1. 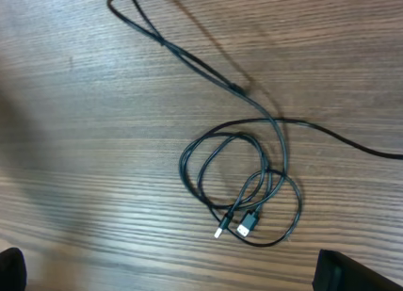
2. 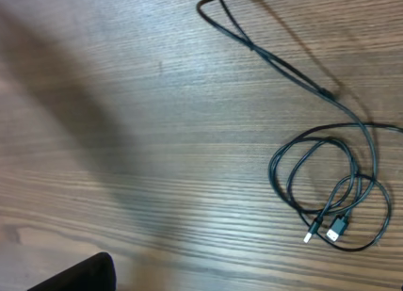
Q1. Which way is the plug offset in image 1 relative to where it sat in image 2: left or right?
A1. Left.

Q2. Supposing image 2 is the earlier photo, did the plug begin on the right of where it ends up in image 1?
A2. Yes.

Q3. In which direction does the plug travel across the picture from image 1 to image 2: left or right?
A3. Right.

